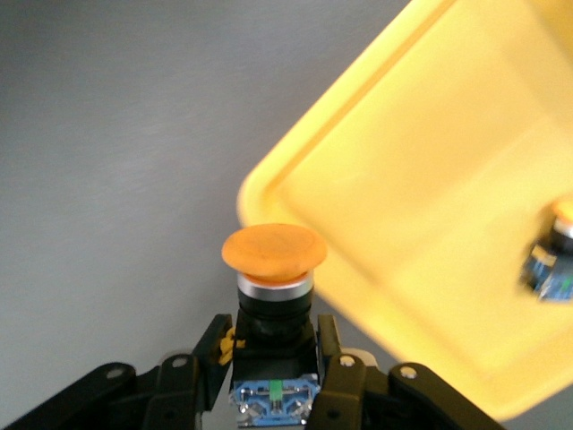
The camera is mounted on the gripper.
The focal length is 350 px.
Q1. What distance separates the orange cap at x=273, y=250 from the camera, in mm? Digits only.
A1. 128

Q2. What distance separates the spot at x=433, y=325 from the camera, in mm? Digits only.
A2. 321

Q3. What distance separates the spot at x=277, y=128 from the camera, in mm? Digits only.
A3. 262

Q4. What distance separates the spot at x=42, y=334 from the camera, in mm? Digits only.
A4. 340

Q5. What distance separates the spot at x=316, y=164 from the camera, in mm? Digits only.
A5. 268

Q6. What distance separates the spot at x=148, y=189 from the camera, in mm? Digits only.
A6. 282

